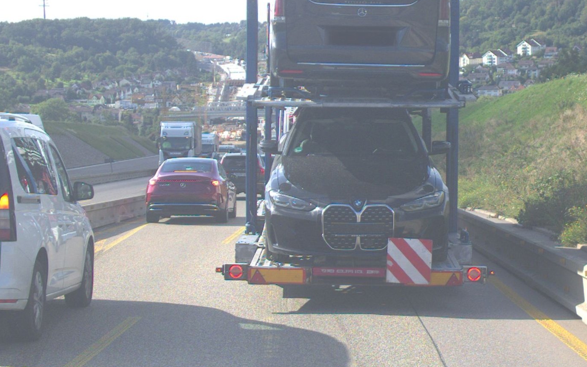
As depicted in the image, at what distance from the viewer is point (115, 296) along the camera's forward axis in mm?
15562

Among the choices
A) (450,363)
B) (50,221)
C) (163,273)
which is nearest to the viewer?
(450,363)

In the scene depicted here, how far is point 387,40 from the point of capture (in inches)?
561

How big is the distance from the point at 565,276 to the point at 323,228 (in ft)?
10.4

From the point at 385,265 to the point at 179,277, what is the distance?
348cm

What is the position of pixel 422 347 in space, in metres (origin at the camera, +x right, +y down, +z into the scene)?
(1.00, 1.27, 11.37)

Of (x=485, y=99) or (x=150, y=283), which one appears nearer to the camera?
(x=485, y=99)

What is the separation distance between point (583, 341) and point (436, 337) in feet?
3.94

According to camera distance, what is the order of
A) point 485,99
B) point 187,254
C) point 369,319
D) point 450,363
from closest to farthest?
point 450,363 < point 369,319 < point 485,99 < point 187,254

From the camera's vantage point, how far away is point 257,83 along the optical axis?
17091 millimetres

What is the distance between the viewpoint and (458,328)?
1293 cm

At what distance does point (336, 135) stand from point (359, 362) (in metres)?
5.88

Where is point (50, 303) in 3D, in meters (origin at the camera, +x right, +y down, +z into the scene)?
(-1.98, 0.97, 11.94)

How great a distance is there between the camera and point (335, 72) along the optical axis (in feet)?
46.8

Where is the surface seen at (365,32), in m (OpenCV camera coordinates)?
(0.70, -1.46, 14.26)

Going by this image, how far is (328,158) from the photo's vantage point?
1437 cm

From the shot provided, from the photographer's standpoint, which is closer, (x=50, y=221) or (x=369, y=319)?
(x=50, y=221)

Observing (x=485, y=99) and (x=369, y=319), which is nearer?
(x=369, y=319)

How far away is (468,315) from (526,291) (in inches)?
101

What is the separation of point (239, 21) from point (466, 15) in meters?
2.25

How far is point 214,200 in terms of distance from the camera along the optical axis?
31.7 metres

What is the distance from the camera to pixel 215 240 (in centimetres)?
2539

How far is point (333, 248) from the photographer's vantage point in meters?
13.9
